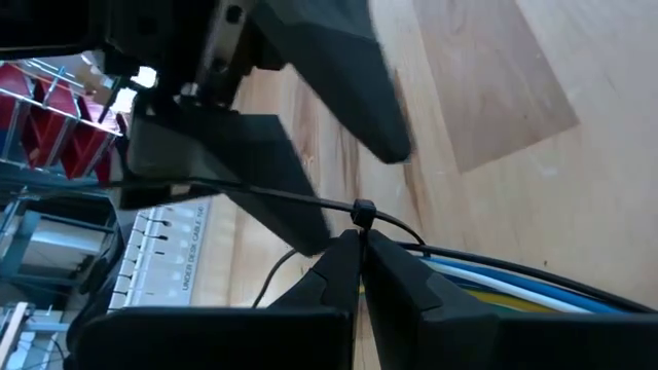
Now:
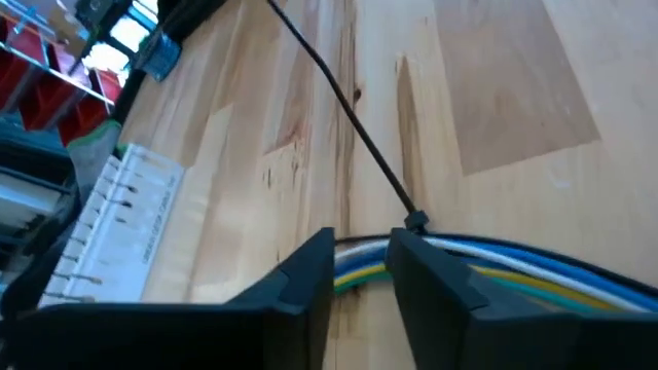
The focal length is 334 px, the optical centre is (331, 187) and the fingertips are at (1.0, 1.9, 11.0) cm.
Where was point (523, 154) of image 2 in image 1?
[511, 147]
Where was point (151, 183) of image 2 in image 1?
[182, 215]
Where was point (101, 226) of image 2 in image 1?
[143, 260]
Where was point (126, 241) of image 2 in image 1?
[167, 271]
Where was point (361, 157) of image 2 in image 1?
[366, 167]
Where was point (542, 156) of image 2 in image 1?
[528, 148]
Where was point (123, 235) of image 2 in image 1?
[163, 266]
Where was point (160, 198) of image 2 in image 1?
[192, 228]
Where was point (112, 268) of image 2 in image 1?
[158, 298]
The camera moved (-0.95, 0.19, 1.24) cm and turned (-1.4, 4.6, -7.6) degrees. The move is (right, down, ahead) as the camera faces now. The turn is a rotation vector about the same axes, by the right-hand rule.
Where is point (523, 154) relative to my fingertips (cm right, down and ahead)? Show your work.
Same point in image 1: (511, 147)
Lens distortion: small
With the camera's turn undone = (511, 147) rotated by (1.4, -4.6, 7.6) degrees = (482, 162)
Parallax in x = 482 - 523 = -41 px
Pixels from centre = 482 - 331 = 151 px
Depth = (focal length * move right - pixels from centre * move ahead) / parallax = (334 * (-0.95) - 151 * 1.24) / (-41) = (-317.3 - 187.24) / (-41) = -504.54 / (-41) = 12.3 cm
Right of the camera = (x - centre x) * depth / focal length = (523 - 331) * 12.3 / 334 = 7.1 cm
Down from the camera = (y - centre y) * depth / focal length = (154 - 187) * 12.3 / 334 = -1.2 cm
From the fingertips = (right, down, depth) - fingertips = (7.1, -1.2, 12.3) - (1.0, 1.9, 11.0) = (6.1, -3.1, 1.3) cm
Would the fingertips close on that exact spot? no
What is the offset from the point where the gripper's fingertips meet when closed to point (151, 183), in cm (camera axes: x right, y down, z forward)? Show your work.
Same point in image 1: (182, 215)
Lens distortion: small
With the camera's turn undone = (182, 215) rotated by (1.4, -4.6, 7.6) degrees = (147, 185)
Parallax in x = 147 - 151 = -4 px, too small to triangulate
Estimated depth ≈ 28.0 cm
Right of the camera = (x - centre x) * depth / focal length = (151 - 331) * 28.0 / 334 = -15.1 cm
Down from the camera = (y - centre y) * depth / focal length = (183 - 187) * 28.0 / 334 = -0.3 cm
From the fingertips = (right, down, depth) - fingertips = (-15.1, -0.3, 28.0) - (1.0, 1.9, 11.0) = (-16.1, -2.2, 17.0) cm
Would the fingertips close on that exact spot? no
